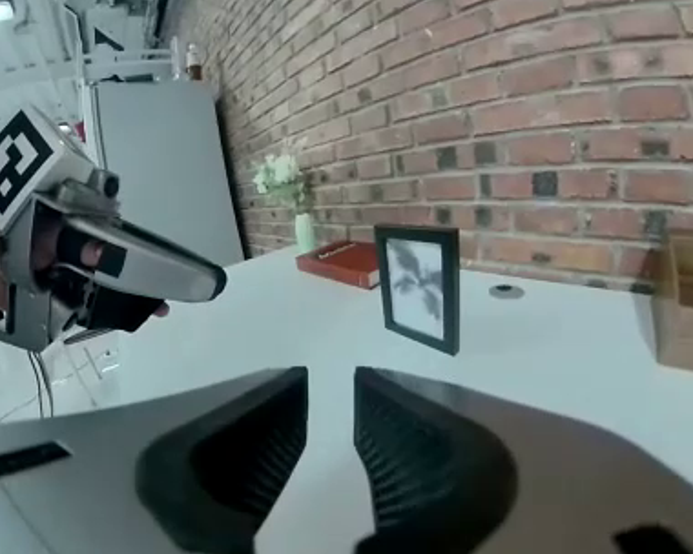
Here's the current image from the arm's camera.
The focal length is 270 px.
- further back: the point at column 480, row 124 or the point at column 362, row 482: The point at column 480, row 124
- sensor-to-point at column 307, row 201 distance: 812 millimeters
- the point at column 134, row 10 depth value: 1129 millimeters
